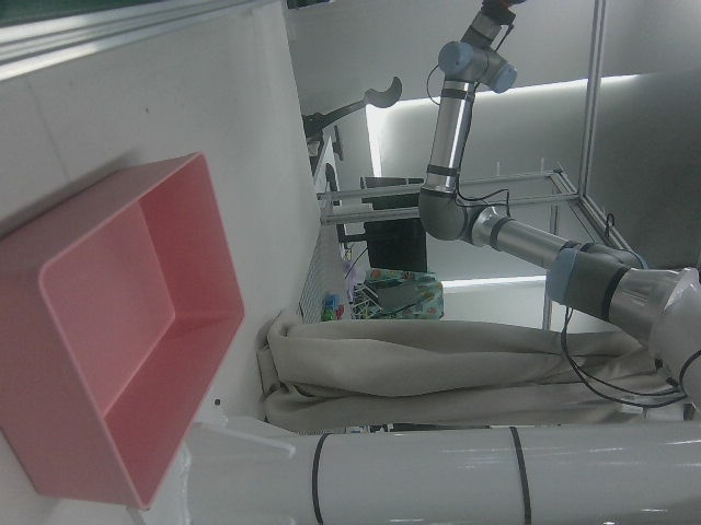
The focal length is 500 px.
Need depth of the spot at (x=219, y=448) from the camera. 67.8 cm
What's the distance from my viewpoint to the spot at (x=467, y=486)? 61.8 cm
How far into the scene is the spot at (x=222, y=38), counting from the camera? 99.0 cm
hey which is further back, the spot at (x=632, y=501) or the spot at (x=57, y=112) the spot at (x=632, y=501)
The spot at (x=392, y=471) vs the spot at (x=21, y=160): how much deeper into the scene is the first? 18.4 cm
